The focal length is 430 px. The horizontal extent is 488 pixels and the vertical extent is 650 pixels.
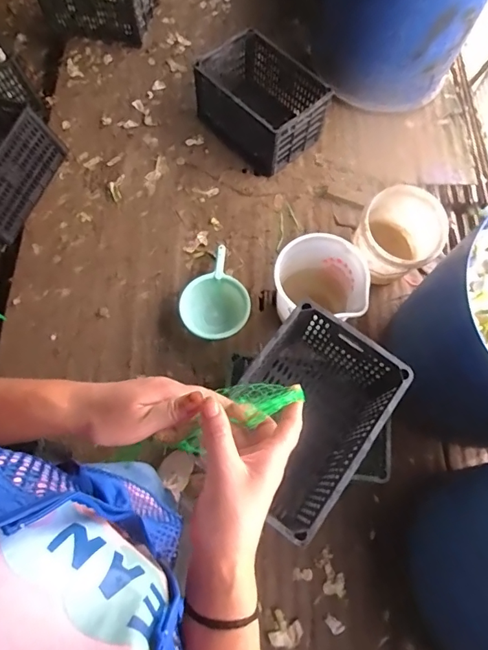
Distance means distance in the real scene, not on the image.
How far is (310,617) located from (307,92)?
1755 mm

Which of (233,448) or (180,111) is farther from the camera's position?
(180,111)

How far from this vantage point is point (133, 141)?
1.74m

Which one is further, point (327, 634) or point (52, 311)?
point (52, 311)

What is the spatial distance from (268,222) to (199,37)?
101.7 cm

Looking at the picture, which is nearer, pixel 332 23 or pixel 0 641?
pixel 0 641

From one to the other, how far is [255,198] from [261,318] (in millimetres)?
462

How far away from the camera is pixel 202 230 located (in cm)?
157.8

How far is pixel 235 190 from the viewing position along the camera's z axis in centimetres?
163.5

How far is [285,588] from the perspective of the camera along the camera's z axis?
1.18m

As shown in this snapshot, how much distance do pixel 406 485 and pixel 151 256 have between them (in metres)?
1.11

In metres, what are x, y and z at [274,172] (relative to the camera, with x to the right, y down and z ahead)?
(0.115, -0.574, 1.633)

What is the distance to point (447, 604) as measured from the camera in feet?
3.50

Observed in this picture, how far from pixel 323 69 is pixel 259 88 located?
313mm

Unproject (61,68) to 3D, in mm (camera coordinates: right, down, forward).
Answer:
(-795, -1113, 1883)

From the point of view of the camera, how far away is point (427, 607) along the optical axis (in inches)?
43.88

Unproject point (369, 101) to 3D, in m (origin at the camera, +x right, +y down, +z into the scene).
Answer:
(0.516, -0.915, 1.785)

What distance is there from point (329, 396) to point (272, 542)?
452mm

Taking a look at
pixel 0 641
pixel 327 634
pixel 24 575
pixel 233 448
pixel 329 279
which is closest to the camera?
pixel 0 641

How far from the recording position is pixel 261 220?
158.4 centimetres

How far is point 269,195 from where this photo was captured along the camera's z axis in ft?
5.32

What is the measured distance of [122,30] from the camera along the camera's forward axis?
184.4cm

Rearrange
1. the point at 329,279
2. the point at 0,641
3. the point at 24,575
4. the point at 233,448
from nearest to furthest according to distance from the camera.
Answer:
the point at 0,641
the point at 24,575
the point at 233,448
the point at 329,279
